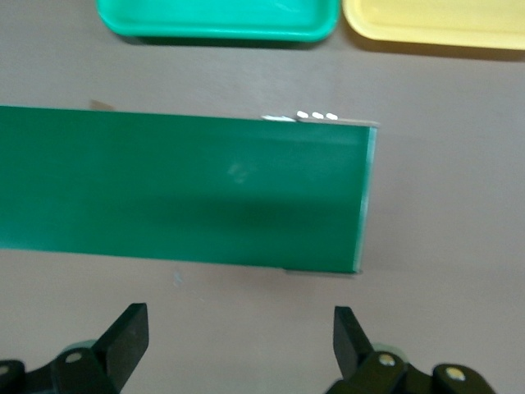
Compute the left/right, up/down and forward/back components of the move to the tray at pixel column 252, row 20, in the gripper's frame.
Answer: left by 0.1 centimetres, then up by 23.4 centimetres, then forward by 21.4 centimetres
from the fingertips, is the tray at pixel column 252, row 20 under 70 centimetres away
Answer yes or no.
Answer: yes
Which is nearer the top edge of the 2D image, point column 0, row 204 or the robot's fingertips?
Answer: point column 0, row 204
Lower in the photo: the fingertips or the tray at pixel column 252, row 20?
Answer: the fingertips
